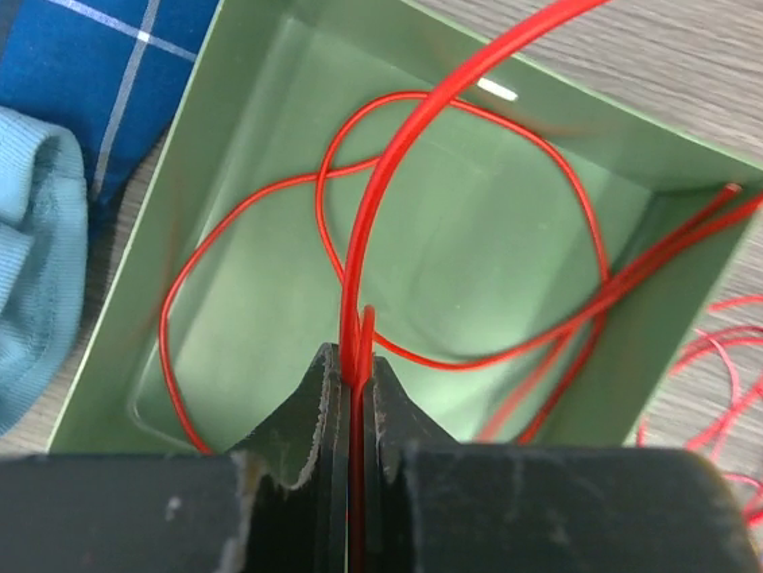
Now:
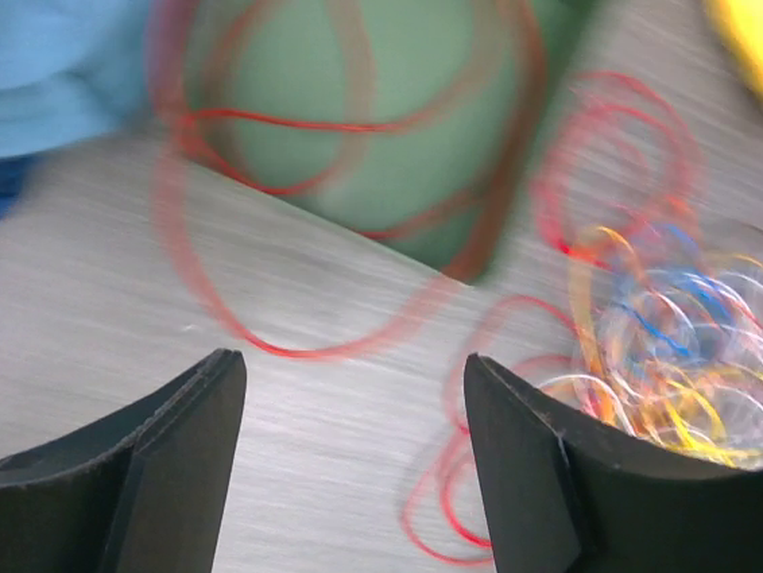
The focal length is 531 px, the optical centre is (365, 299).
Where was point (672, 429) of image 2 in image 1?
out of view
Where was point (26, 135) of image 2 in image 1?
out of view
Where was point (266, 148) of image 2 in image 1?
[232, 402]
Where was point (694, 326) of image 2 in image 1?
out of view
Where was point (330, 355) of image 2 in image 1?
out of view
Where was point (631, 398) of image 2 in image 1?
out of view
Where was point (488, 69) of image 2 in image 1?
[549, 292]
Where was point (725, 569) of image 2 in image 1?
on the gripper
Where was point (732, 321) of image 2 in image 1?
out of view
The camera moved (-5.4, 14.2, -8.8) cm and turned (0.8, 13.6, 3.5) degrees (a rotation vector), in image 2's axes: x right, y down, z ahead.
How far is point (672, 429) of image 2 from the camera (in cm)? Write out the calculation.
In image 1: out of view, so can't triangulate
Estimated depth ≈ 37.0 cm
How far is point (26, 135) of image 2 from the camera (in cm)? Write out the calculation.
In image 1: out of view, so can't triangulate
Estimated depth ≈ 22.7 cm
